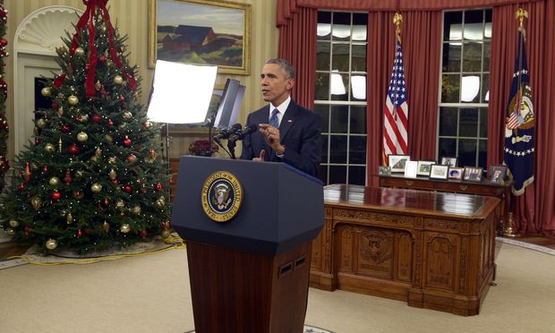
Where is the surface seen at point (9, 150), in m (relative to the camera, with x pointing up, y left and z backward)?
(0.18, 3.05, -6.21)

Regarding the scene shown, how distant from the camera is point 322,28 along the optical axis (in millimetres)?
7949

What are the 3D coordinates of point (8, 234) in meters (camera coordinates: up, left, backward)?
(-0.68, 2.70, -5.48)

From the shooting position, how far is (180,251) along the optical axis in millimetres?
5578

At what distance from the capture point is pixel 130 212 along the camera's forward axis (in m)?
5.45

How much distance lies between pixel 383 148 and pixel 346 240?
3.32 metres

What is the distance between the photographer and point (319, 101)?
798cm

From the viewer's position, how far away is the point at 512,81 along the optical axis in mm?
6875

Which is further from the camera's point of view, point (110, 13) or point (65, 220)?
point (110, 13)

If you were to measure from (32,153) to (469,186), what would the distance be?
188 inches

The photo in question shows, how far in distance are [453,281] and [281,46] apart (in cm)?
469

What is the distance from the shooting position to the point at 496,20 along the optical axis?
7098mm

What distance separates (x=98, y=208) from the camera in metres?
5.28

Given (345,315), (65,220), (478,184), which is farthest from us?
(478,184)

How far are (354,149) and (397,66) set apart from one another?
54.5 inches

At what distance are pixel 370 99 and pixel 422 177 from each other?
1507mm

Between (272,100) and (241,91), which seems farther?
(241,91)

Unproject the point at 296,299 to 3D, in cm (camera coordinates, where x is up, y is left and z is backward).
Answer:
(-51, -7, -211)

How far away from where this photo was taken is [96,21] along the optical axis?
5.57 meters

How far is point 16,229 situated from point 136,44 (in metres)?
2.81

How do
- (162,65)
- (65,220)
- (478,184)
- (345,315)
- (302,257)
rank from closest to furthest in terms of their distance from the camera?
1. (302,257)
2. (345,315)
3. (162,65)
4. (65,220)
5. (478,184)

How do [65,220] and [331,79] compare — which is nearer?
[65,220]

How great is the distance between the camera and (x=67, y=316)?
3645 mm
